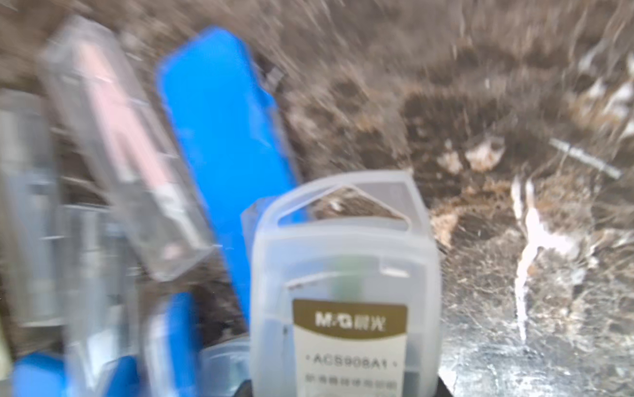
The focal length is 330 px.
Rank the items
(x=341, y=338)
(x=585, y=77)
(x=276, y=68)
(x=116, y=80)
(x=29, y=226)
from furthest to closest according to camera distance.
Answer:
(x=29, y=226), (x=116, y=80), (x=276, y=68), (x=585, y=77), (x=341, y=338)

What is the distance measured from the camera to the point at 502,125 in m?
0.139

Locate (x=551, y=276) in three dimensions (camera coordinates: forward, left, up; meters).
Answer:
(0.137, -0.105, -0.033)

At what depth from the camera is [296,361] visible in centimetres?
7.3

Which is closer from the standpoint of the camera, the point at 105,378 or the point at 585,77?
the point at 585,77

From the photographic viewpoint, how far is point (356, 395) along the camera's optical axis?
73mm

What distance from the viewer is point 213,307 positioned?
7.73 inches

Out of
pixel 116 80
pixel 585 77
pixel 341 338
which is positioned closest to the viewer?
pixel 341 338

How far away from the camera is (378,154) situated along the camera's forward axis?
15.8 cm

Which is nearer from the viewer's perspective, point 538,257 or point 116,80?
point 538,257

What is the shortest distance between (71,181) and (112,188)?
47 millimetres

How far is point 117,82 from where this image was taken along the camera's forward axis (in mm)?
192

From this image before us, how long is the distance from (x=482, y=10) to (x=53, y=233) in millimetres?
272

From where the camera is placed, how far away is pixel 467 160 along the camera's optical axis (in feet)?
0.475

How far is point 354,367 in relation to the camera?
0.071 metres

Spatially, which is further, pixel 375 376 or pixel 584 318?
pixel 584 318

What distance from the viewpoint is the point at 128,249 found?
0.205m

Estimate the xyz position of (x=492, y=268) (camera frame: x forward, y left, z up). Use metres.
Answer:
(0.145, -0.082, -0.031)

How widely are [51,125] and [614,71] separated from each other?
0.306 m

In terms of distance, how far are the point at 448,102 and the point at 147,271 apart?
0.194 meters

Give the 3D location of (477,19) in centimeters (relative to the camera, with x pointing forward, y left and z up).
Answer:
(13.9, -7.0, 7.2)

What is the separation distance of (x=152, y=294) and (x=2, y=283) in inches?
5.37

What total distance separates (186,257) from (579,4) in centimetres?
21.7
